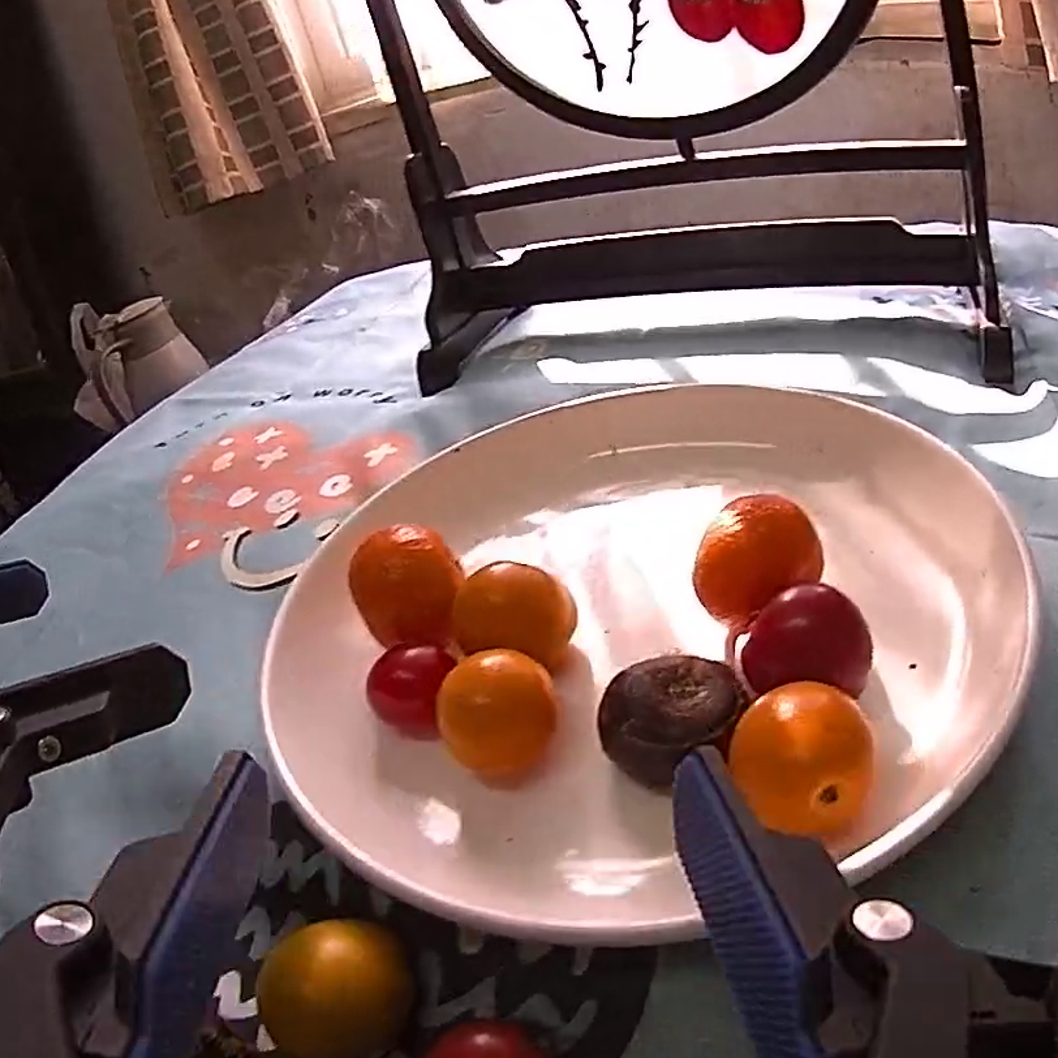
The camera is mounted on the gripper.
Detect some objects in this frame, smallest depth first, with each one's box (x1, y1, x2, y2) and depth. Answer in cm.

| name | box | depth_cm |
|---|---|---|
| orange fruit | [728, 681, 874, 838] | 17.0 |
| red cherry tomato | [739, 582, 873, 698] | 19.9 |
| dark brown mushroom | [597, 654, 748, 791] | 20.8 |
| orange fruit | [436, 649, 558, 780] | 21.9 |
| orange fruit | [693, 494, 823, 628] | 22.7 |
| orange fruit | [451, 562, 577, 670] | 24.7 |
| red cherry tomato | [366, 645, 456, 737] | 24.7 |
| orange fruit | [348, 524, 463, 646] | 26.6 |
| white oval plate | [261, 384, 1038, 945] | 33.6 |

